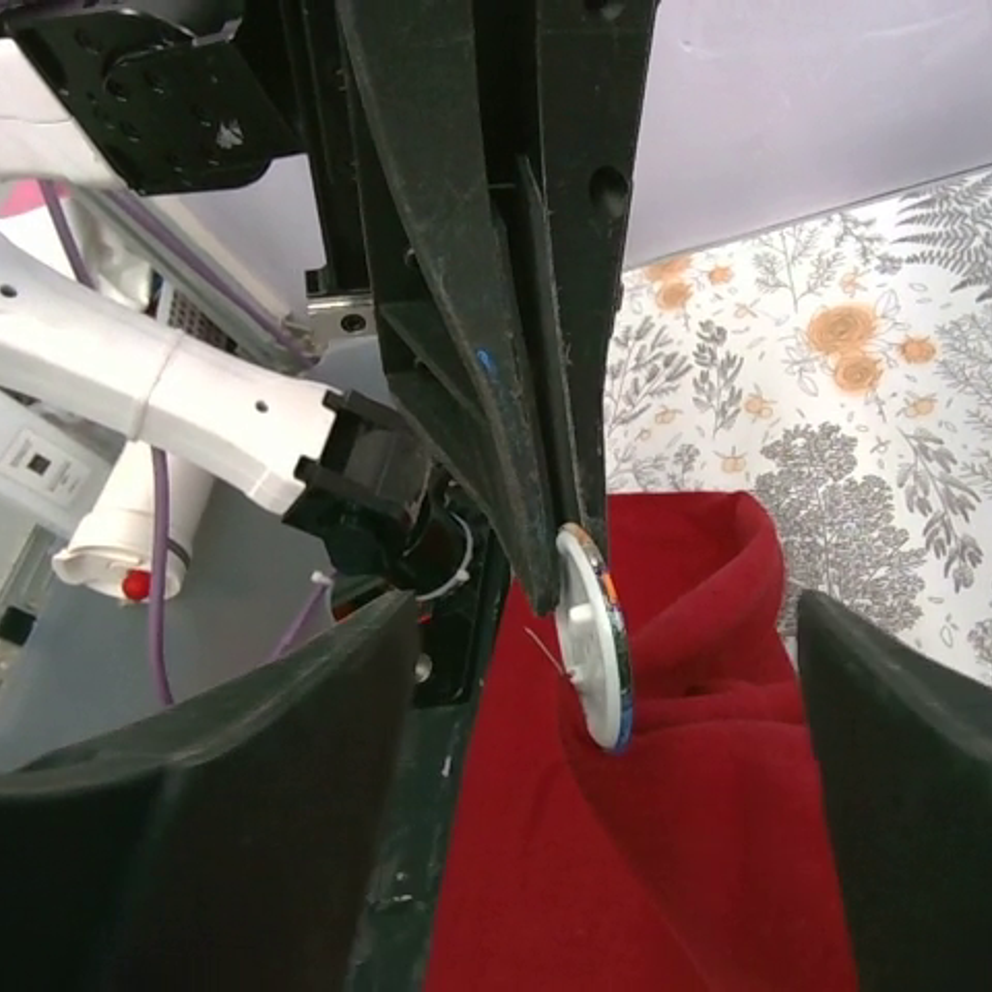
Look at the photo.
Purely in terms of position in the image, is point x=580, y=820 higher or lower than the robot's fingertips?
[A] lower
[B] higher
[A]
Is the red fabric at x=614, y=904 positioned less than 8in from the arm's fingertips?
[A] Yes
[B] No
[B]
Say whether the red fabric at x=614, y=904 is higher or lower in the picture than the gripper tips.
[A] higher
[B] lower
[B]
